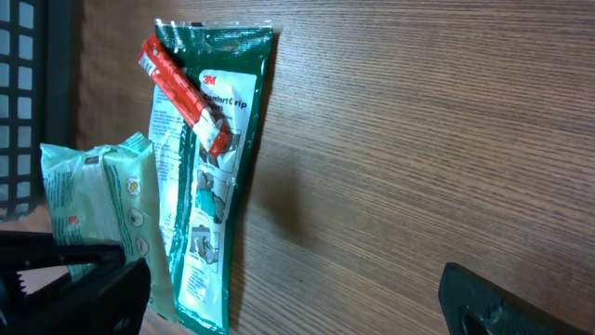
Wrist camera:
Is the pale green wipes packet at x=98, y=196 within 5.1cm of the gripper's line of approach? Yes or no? no
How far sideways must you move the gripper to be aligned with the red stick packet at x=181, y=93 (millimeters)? 103mm to the left
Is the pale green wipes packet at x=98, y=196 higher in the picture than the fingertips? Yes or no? yes
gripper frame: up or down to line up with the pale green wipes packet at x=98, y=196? down
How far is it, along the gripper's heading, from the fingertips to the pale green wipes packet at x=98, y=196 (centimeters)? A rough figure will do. around 9cm
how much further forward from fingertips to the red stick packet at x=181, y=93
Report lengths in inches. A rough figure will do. around 8in
